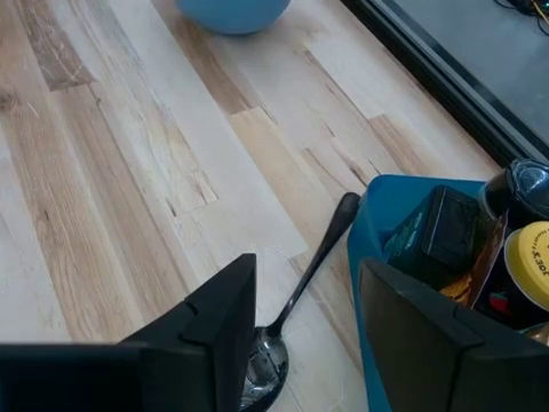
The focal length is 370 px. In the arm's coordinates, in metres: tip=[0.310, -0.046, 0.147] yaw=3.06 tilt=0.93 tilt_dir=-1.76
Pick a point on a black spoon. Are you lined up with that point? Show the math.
Black spoon: at (268, 367)
Where the gripper would land if lowered straight down: (257, 359)
Gap right in the picture ≈ 0.006 m
Gap up in the picture ≈ -0.004 m
Picture right, in the arm's axes = (cos(yaw), sin(yaw)) = (cos(3.06), sin(3.06)) = (-0.997, 0.082)
Picture up, in the arm's axes = (-sin(yaw), cos(yaw)) = (-0.082, -0.997)
Move = gap right · picture right + gap up · picture up = 0.006 · (-0.997, 0.082) + (-0.004) · (-0.082, -0.997) = (-0.006, 0.004) m
Goal = tip + move = (0.310, -0.046) + (-0.006, 0.004) = (0.304, -0.042) m
Distance to move = √((-0.006)² + 0.004²) = 0.007 m
Lined up (within 0.02 m)? 0.007 < 0.02, so yes
